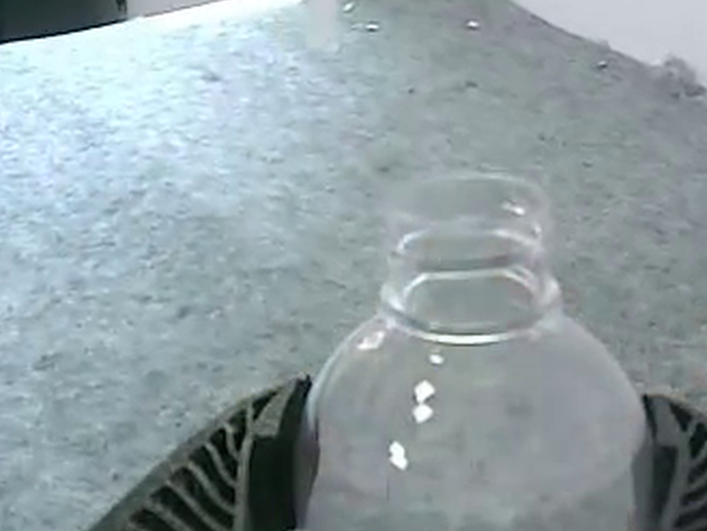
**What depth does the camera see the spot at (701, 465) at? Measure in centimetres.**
10.7

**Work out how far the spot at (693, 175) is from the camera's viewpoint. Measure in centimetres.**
46.2

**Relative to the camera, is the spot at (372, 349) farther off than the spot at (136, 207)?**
no

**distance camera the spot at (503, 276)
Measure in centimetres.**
11.8

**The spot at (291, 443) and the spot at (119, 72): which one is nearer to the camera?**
spot at (291, 443)

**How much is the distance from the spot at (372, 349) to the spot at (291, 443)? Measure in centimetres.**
1.5

